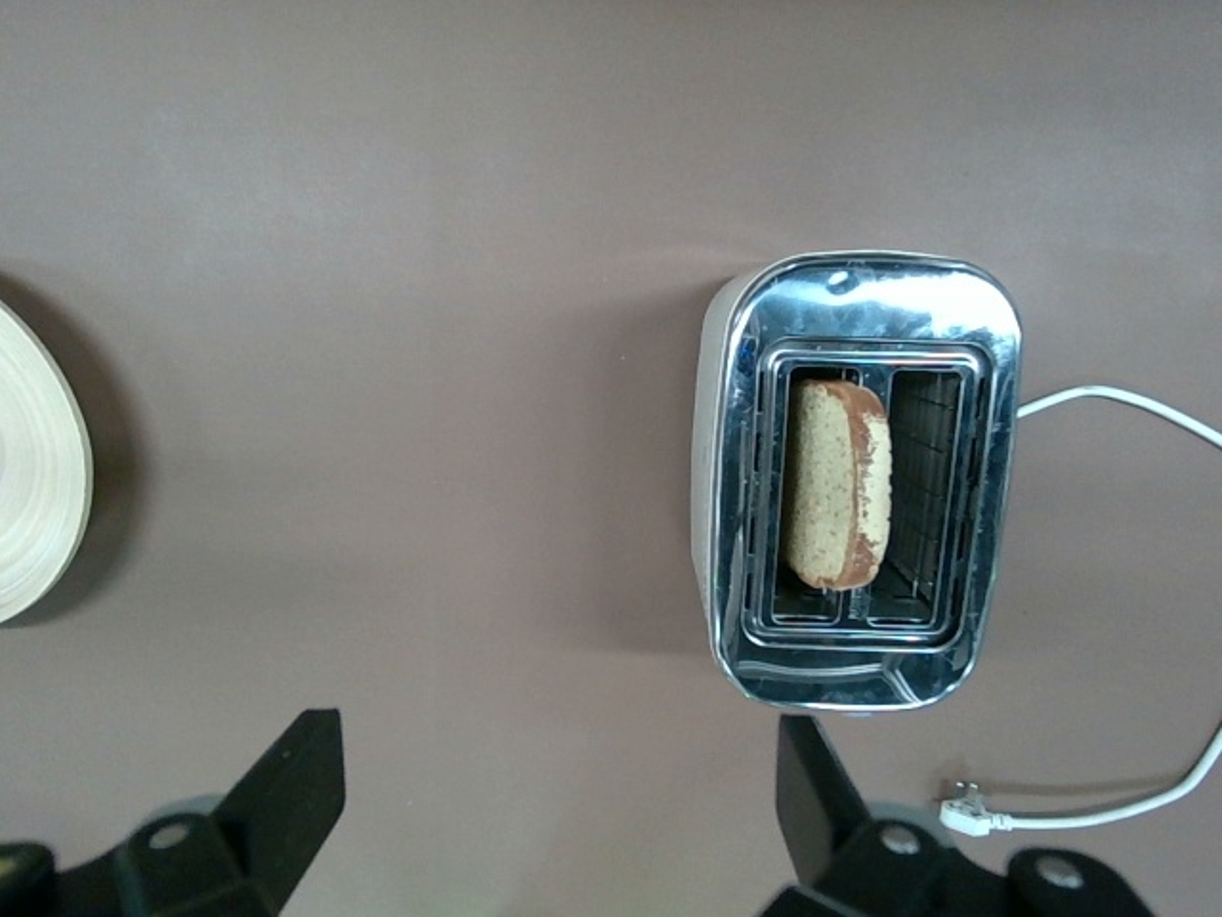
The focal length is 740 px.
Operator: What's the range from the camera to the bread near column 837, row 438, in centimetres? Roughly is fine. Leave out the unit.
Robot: 36
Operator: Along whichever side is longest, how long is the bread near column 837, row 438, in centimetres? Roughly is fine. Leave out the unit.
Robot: 10
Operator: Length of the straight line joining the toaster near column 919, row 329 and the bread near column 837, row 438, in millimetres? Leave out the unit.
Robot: 70
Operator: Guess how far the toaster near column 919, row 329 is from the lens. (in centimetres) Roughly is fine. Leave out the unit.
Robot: 36
